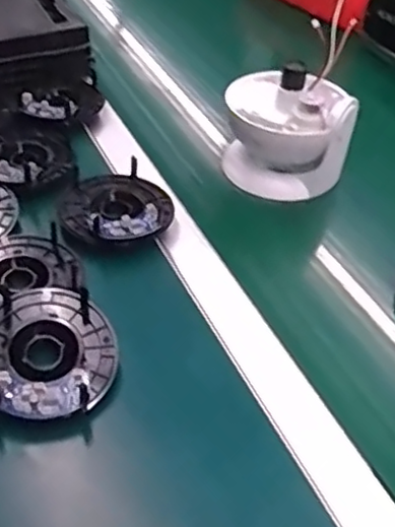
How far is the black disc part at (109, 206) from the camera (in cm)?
60.9
